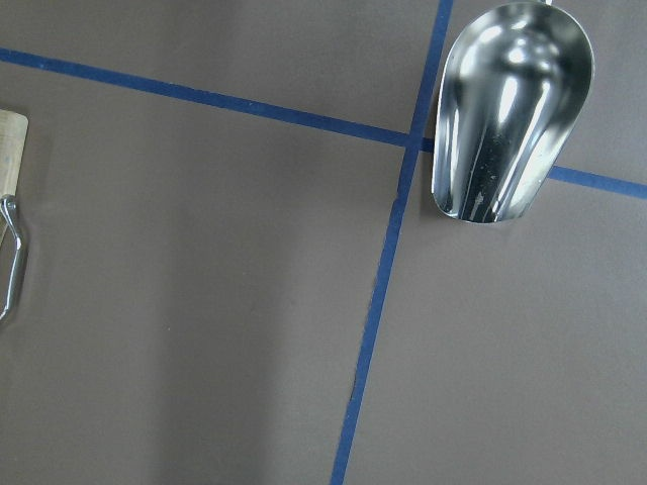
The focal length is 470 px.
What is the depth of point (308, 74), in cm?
35.1
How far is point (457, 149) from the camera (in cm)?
33.1
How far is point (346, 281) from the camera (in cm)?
35.7
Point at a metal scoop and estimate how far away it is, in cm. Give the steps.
Pixel: (512, 111)
Edge pixels: (439, 96), (573, 127)
Size in pixels = √((573 - 439)² + (127 - 96)²) = 138 px
Actual size ≈ 9.3 cm
Depth = focal length · actual size / size in pixels = 470 · 9.3 / 138 = 31.7 cm
